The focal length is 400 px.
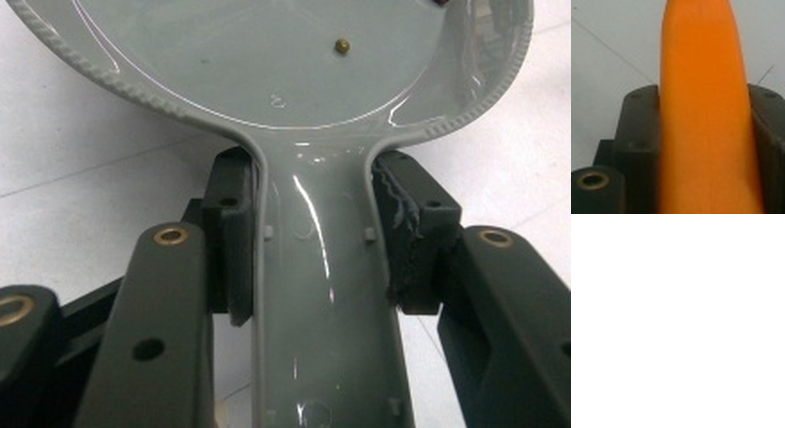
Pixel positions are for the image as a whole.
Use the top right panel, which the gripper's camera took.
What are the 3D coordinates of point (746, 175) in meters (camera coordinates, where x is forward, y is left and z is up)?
(0.083, -0.014, -0.014)

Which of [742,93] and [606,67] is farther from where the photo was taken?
[606,67]

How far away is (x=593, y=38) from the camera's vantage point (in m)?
0.254

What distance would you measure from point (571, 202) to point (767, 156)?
4.0 centimetres

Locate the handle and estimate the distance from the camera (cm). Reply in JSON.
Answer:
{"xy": [708, 151], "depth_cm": 8.6}

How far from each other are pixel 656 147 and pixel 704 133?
0.014m

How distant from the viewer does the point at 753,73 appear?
239 millimetres

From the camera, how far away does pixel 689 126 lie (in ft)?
0.292

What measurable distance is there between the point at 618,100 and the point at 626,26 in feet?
0.206

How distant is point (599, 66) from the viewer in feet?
0.788

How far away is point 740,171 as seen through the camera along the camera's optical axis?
0.084 metres

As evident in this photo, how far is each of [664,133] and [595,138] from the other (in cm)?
12.6

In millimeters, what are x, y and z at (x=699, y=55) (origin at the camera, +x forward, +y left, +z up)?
(103, -5, 14)

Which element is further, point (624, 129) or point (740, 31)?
point (740, 31)

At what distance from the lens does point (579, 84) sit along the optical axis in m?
0.231

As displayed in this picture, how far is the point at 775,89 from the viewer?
0.759ft

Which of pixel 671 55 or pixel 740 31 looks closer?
pixel 671 55

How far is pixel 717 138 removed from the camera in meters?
0.087
